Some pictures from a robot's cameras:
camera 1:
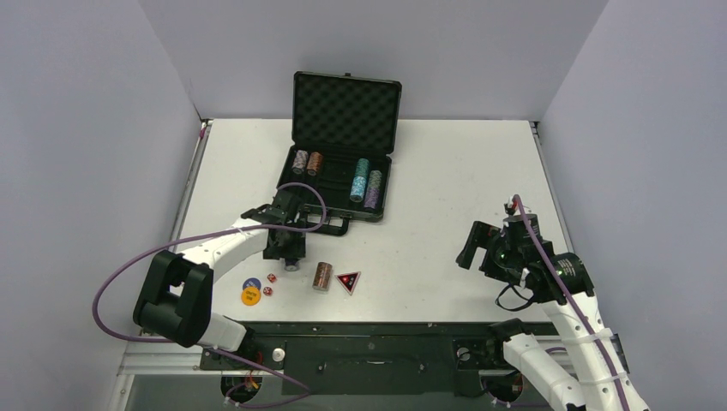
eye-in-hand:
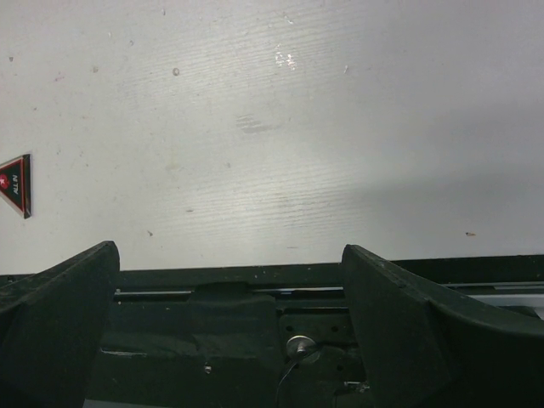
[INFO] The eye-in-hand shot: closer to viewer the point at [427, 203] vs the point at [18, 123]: the point at [427, 203]
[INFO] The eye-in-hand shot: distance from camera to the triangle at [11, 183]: 35.5 cm
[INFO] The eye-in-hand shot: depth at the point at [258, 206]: 31.3 cm
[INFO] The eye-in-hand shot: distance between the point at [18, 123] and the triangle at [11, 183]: 6.3 cm
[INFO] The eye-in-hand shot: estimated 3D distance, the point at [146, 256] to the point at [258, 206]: 12.9 cm
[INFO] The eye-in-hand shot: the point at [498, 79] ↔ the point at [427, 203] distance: 9.3 cm
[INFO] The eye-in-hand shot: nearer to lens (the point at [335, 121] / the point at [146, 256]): the point at [335, 121]
